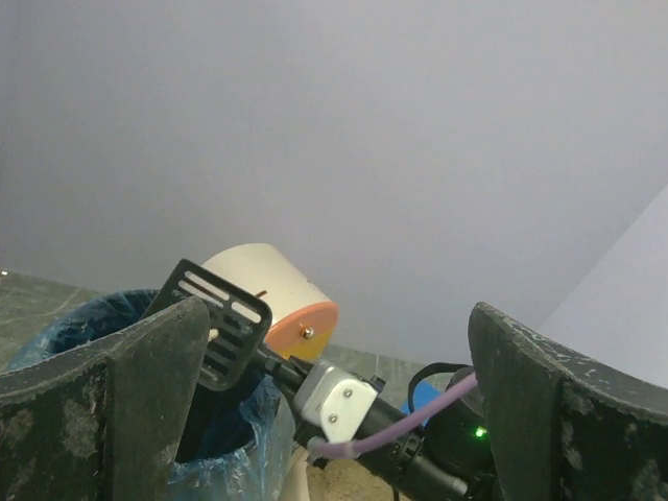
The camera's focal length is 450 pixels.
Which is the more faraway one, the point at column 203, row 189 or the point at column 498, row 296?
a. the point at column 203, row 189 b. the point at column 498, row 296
b.
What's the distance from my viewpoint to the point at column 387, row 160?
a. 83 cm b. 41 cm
a.
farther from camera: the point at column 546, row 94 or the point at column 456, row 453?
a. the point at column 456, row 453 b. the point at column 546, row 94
b.
